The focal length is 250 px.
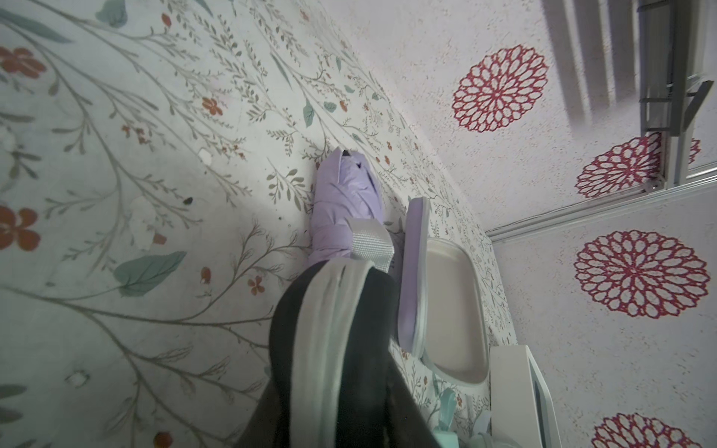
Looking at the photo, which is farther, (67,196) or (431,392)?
(431,392)

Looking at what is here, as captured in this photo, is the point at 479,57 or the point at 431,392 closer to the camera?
the point at 431,392

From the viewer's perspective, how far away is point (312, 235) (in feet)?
0.649

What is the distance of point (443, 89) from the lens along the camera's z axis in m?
0.509

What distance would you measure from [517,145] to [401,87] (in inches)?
12.58

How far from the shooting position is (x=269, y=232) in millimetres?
177

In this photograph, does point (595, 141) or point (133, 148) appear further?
point (595, 141)

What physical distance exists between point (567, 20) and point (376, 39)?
12.23 inches

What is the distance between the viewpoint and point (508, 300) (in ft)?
2.474

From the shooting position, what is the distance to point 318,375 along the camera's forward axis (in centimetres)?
6.5

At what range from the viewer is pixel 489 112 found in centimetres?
53.8

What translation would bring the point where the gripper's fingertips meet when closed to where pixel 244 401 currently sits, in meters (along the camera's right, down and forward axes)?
(-0.051, 0.039, 0.038)

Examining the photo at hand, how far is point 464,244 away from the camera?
574 millimetres

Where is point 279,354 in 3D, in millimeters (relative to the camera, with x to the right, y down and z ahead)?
(-18, 36, 73)

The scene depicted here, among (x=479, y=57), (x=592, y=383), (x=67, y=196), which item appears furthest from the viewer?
(x=592, y=383)

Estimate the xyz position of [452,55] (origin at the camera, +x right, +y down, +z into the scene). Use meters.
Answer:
(0.204, -0.288, 0.459)

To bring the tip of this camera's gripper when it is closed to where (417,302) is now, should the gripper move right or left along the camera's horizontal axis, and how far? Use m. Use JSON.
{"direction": "right", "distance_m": 0.070}

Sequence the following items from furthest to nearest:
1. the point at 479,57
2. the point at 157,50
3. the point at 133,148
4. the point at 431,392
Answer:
the point at 479,57, the point at 431,392, the point at 157,50, the point at 133,148

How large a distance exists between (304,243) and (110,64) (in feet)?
0.491

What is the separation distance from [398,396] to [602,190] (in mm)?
928

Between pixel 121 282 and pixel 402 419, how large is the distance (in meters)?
0.125

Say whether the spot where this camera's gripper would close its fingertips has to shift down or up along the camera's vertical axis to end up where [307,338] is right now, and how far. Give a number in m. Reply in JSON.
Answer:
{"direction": "up", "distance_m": 0.020}

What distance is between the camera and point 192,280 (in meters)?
0.133

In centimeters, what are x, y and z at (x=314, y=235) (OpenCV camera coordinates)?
(-2.1, 1.0, 19.5)

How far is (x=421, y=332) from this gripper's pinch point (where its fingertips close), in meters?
0.153

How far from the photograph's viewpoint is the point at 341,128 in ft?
0.972

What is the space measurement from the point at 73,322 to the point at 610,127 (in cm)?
85.1
